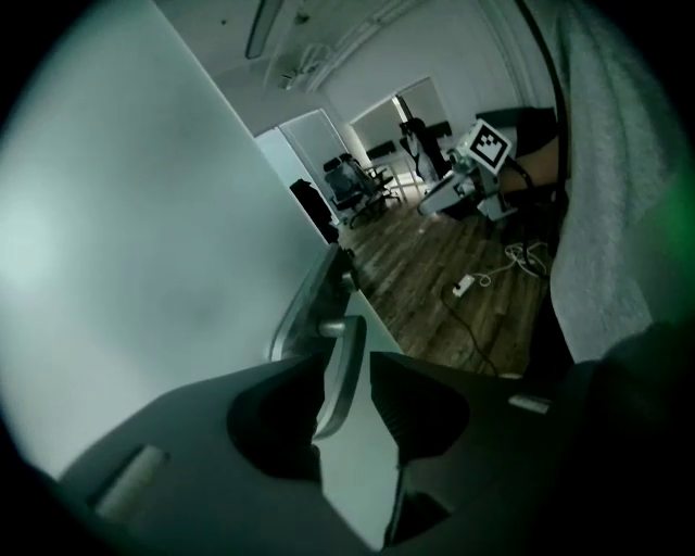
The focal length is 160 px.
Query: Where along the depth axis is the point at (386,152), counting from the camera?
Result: 9.0ft
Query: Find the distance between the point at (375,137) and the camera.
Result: 9.0ft
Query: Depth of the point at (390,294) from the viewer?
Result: 4.7ft
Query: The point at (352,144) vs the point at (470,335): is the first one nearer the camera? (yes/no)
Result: No
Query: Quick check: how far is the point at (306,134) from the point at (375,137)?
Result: 4.5ft
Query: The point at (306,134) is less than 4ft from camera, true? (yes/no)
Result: No
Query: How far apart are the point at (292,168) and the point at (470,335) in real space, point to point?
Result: 11.0ft
